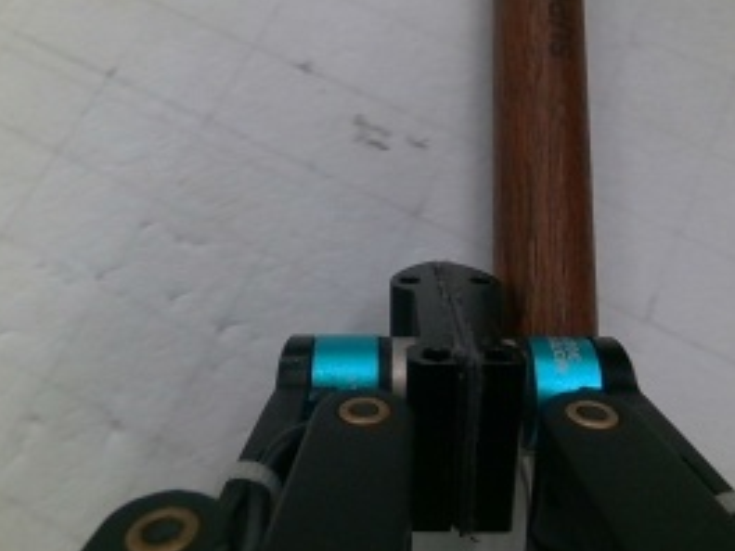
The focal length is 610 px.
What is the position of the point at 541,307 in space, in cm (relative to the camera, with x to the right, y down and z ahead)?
(2.6, 0.5, 9.1)

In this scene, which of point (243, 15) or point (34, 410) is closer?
point (34, 410)

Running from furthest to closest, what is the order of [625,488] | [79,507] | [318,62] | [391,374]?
[318,62], [79,507], [391,374], [625,488]

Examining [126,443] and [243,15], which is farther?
[243,15]

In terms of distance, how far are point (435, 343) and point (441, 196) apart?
0.049m

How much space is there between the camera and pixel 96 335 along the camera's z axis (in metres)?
0.112

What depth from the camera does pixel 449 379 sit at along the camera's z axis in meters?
0.072

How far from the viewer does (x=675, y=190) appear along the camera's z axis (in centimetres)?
11.9

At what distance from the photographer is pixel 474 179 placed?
0.120 meters

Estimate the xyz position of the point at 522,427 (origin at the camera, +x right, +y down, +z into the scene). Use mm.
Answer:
(19, 19, 74)

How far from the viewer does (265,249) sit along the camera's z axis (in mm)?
117

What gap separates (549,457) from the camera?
0.063 meters

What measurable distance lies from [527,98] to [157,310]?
7.7 centimetres

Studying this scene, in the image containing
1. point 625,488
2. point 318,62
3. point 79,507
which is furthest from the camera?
point 318,62

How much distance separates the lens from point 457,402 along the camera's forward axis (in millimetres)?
73

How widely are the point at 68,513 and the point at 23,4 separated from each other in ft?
0.349

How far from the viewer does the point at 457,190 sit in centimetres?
12.0

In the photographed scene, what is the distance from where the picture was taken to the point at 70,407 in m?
0.109

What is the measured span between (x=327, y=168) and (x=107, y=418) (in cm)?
6.2

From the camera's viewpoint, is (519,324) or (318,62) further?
(318,62)

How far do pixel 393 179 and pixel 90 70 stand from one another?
6.8cm

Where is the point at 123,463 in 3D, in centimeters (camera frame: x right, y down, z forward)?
(-4.3, 3.3, 10.6)

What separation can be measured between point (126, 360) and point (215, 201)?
0.034 meters
